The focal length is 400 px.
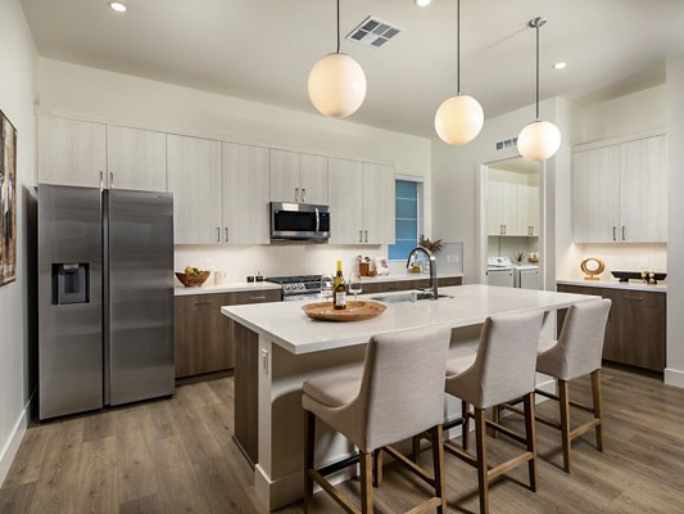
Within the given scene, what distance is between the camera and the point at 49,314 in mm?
2942

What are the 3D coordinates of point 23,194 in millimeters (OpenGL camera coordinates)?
(-2293, 449, -2894)

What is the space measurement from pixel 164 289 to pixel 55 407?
1.12 metres

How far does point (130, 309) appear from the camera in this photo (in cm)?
322

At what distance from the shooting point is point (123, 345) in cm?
320

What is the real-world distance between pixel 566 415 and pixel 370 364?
4.81 feet

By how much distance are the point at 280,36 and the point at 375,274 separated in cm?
306

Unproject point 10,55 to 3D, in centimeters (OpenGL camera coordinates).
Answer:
(-206, 125, -250)

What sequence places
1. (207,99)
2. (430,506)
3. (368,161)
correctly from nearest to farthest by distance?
1. (430,506)
2. (207,99)
3. (368,161)

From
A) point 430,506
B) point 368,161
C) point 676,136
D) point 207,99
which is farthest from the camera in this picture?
point 368,161

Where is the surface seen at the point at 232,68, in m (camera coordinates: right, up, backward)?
(-1.02, 1.76, -3.73)

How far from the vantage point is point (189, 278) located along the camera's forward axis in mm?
3876

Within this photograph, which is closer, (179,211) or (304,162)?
(179,211)

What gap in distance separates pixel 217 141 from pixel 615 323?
452cm

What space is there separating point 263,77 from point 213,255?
6.24 ft

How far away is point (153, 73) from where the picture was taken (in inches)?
152

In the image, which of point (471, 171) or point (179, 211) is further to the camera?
point (471, 171)

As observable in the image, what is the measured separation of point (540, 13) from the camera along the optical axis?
2846 millimetres

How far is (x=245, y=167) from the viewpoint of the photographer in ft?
14.0

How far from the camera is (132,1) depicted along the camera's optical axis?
271 centimetres

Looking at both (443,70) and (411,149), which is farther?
(411,149)

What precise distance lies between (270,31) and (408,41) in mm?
1117

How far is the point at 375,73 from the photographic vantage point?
385 centimetres
